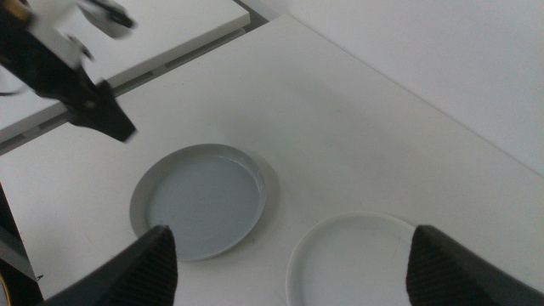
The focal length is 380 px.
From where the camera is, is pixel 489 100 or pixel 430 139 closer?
pixel 489 100

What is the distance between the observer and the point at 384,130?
0.589 metres

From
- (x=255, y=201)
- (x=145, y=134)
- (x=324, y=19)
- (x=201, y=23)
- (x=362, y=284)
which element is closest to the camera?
(x=362, y=284)

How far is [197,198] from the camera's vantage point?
53.1cm

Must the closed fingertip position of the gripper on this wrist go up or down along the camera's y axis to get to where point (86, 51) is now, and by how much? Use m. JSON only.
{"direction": "up", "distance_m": 0.137}

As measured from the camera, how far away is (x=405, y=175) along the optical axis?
53.4 centimetres

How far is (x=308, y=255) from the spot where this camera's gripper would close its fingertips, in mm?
364

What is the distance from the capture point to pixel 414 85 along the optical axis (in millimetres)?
624

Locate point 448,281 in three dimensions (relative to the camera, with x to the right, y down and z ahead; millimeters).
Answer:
(45, 31, 95)

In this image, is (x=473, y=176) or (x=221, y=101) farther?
(x=221, y=101)

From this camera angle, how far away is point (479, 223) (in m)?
0.479

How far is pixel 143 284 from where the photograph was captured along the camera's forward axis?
3.64 inches

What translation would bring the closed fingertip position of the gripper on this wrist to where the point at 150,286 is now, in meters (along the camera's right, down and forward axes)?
(-0.037, 0.001, -0.022)

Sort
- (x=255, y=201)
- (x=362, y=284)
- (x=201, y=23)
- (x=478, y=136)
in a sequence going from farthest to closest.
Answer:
(x=201, y=23) > (x=478, y=136) > (x=255, y=201) > (x=362, y=284)

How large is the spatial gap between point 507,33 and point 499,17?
2.2 cm

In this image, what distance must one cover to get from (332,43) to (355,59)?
0.062 m

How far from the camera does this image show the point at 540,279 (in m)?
0.429

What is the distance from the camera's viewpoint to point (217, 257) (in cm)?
47.7

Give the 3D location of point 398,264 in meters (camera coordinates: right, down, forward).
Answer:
(0.155, 0.130, 0.454)

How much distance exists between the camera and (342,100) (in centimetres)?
63.6

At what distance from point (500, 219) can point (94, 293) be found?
0.521 m

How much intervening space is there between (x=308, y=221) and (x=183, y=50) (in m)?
0.467

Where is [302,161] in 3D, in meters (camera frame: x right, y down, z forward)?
(0.053, 0.009, 0.562)

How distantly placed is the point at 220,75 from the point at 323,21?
8.74 inches

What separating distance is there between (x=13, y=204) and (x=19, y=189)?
2.7cm

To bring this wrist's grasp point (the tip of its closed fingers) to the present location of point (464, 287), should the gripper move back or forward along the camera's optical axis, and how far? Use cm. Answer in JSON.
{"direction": "back", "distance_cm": 3.0}
